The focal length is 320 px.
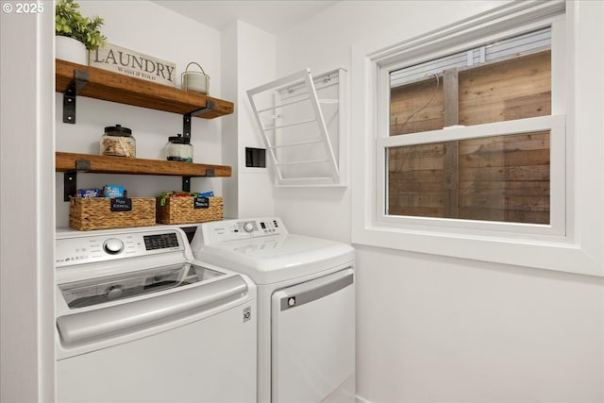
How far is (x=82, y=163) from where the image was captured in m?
1.51

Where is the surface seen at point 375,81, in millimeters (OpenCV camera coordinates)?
(444, -728, 1942)

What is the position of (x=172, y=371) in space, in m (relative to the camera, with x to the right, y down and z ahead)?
(-0.44, 0.58, 1.09)

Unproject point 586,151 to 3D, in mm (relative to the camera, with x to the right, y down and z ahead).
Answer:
(1107, -195, 1244)

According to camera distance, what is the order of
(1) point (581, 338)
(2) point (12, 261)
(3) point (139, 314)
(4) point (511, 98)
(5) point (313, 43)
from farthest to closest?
(5) point (313, 43) > (4) point (511, 98) > (1) point (581, 338) > (3) point (139, 314) > (2) point (12, 261)

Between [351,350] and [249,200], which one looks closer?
[351,350]

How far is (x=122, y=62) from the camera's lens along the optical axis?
1798mm

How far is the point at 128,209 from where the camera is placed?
1690mm

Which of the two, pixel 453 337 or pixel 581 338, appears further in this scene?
pixel 453 337

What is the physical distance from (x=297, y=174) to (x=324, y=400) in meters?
1.43

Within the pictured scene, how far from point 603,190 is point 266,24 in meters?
2.21

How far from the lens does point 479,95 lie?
64.1 inches

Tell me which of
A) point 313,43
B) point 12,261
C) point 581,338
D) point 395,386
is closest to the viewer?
point 12,261

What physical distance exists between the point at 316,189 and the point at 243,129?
2.28 feet

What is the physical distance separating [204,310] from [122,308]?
278 millimetres

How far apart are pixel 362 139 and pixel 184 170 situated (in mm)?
1088

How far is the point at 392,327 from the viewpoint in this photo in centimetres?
186

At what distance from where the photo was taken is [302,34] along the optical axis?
2.33 metres

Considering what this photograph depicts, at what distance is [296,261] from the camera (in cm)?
151

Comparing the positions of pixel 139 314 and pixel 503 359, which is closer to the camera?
pixel 139 314

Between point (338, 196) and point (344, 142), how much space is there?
0.36m

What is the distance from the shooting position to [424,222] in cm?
179

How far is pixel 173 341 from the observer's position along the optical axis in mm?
1102
